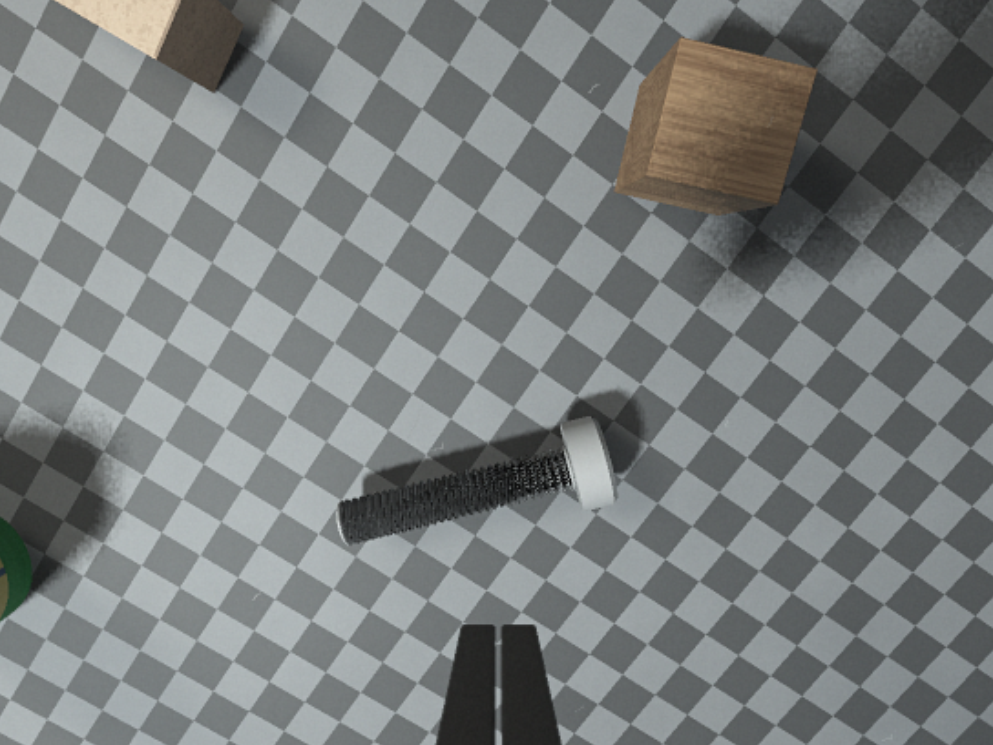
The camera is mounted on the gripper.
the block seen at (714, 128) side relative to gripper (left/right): Right
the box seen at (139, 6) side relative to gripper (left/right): Left
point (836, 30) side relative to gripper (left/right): Right
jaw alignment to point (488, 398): 4 mm to the left / 14 mm up
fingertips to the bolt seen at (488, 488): 153 mm
